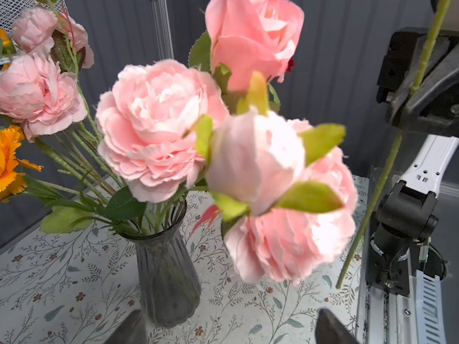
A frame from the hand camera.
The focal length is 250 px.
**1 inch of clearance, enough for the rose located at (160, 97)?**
Nope.

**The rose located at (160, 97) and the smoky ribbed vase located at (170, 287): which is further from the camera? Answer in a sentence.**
Of the rose located at (160, 97) and the smoky ribbed vase located at (170, 287), the more distant from the viewpoint is the smoky ribbed vase.

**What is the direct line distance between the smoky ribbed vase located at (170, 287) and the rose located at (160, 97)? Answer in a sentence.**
From the smoky ribbed vase located at (170, 287) to the rose located at (160, 97) it is 32.1 centimetres.

